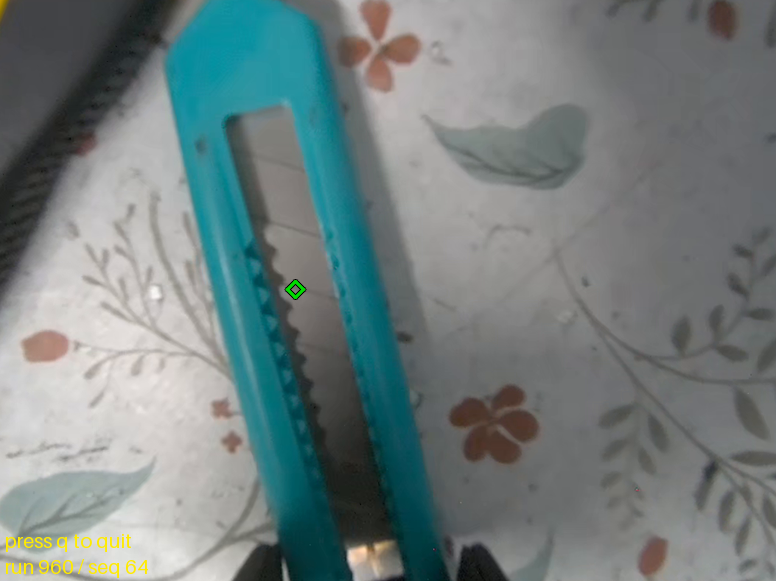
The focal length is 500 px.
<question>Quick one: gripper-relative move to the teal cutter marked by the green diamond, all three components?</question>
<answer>0.5 inches to the left, 1.9 inches up and 0.7 inches forward in the hand's frame.</answer>
